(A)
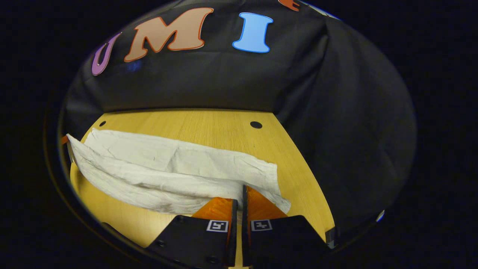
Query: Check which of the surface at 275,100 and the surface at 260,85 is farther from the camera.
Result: the surface at 275,100
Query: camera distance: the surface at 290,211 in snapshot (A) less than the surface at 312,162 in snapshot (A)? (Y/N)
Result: Y
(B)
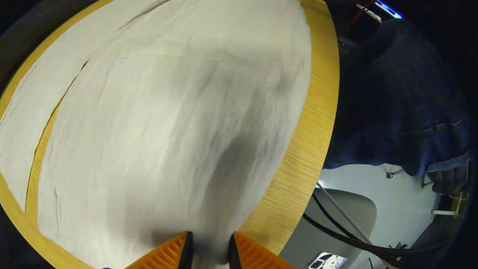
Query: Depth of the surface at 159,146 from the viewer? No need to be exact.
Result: around 0.14 m
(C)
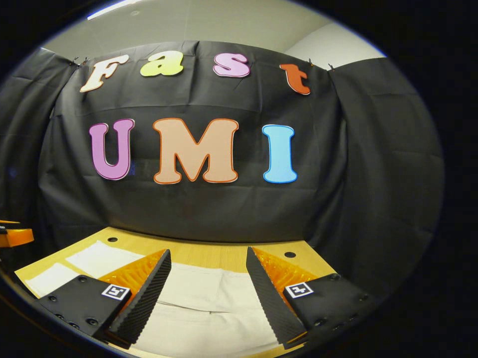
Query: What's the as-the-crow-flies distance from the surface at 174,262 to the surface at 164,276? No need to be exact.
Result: around 0.45 m
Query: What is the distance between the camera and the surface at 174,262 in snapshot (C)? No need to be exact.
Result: around 0.45 m
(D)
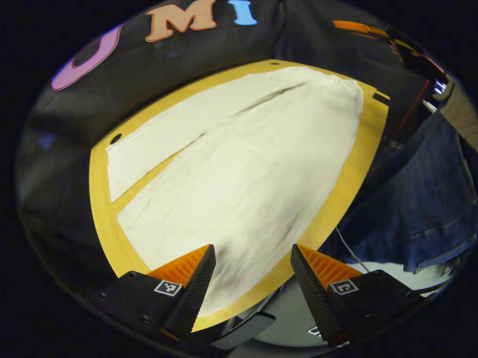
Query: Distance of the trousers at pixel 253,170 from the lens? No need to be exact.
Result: around 0.25 m
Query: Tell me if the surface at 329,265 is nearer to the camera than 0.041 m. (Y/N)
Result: N
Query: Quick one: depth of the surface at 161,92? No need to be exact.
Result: around 0.50 m
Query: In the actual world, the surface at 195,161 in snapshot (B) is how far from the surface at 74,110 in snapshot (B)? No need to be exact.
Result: around 0.16 m
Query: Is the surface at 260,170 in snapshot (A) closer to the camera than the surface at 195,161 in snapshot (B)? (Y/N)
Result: N
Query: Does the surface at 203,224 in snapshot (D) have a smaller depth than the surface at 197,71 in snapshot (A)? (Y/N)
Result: Y
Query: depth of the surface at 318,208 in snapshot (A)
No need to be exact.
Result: around 0.24 m
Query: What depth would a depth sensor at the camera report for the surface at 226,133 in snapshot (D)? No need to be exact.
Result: around 0.31 m
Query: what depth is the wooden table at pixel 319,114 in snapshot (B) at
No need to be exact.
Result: around 0.17 m
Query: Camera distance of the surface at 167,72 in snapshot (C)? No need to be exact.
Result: around 0.51 m
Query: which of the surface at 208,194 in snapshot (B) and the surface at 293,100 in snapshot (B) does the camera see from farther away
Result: the surface at 293,100 in snapshot (B)
